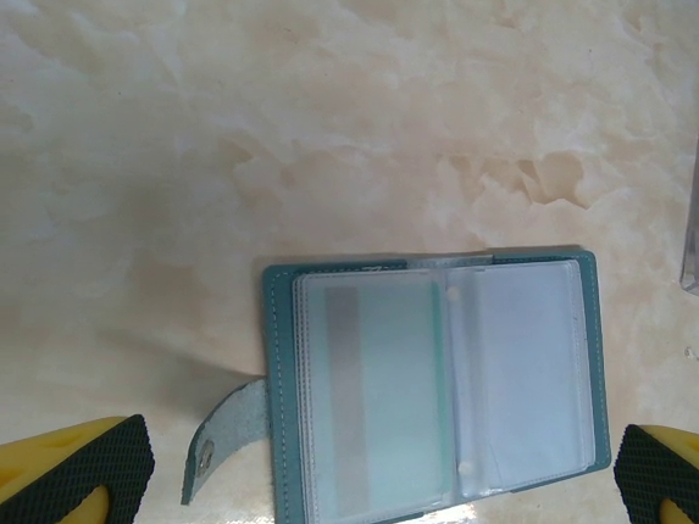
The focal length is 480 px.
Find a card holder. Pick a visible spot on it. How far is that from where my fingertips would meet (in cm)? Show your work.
Where the fingertips would meet: at (385, 445), depth ≈ 9.4 cm
Card holder: at (432, 395), depth ≈ 19.1 cm
Ahead = object depth − fingertip depth = 19.1 − 9.4 = 9.7 cm
Right of the fingertips ≈ 2.0 cm
Down from the fingertips ≈ 1.5 cm
Total distance = √(ahead² + right² + down²) = √(9.7² + 2.0² + 1.5²) = 10.0 cm
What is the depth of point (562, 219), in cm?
23.3
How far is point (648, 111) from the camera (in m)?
0.26
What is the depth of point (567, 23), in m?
0.24
